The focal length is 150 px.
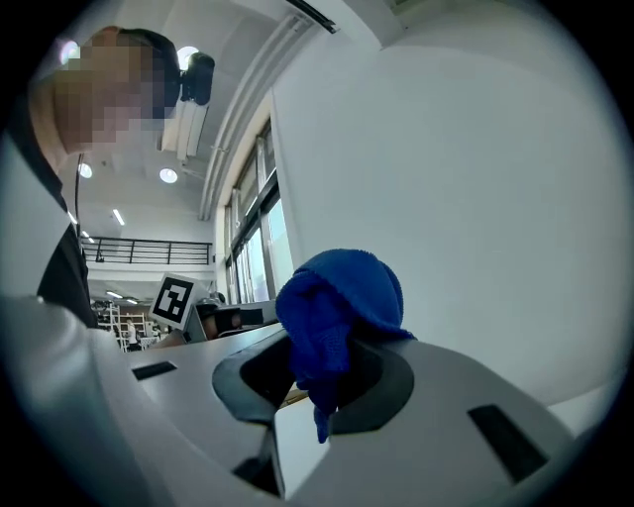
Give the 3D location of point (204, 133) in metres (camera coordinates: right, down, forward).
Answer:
(-2.767, -2.890, 2.569)

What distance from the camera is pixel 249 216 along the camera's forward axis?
7.153 feet

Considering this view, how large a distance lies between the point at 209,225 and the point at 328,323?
233.13 inches

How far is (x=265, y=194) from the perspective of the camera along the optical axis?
1.767 metres

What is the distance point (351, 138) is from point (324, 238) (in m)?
0.512

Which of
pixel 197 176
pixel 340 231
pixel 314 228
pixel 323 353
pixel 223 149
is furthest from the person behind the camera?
pixel 197 176

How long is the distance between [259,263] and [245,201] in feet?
6.304

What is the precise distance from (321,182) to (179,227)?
214.86 inches

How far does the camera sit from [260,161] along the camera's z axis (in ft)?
7.382

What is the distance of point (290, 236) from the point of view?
0.901 metres

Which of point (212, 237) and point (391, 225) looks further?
point (212, 237)

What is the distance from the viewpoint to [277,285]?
166.7 cm

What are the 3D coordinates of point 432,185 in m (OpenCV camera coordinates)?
(0.364, -0.206, 0.382)

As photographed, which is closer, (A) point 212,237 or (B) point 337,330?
(B) point 337,330

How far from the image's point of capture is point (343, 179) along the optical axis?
2.131 ft

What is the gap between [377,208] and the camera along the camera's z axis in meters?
0.527

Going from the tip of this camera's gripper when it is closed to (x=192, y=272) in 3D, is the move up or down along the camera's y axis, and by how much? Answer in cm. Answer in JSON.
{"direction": "down", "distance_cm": 62.4}

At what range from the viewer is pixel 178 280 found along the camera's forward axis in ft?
0.498

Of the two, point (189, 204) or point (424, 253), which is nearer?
point (424, 253)

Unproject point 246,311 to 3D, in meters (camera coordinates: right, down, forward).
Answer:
(-0.087, 0.075, 0.166)

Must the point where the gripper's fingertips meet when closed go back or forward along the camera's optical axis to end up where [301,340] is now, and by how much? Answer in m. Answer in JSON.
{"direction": "back", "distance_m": 0.038}

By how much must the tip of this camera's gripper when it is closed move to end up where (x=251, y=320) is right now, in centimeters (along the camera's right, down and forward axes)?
(-7.3, 3.2, 5.7)

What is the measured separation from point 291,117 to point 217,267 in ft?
12.283

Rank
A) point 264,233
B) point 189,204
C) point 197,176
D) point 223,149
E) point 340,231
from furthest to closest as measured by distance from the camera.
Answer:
1. point 189,204
2. point 197,176
3. point 223,149
4. point 264,233
5. point 340,231

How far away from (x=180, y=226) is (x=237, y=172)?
2.784 meters

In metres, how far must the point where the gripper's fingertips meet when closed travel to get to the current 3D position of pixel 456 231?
0.479

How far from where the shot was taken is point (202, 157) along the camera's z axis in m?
3.148
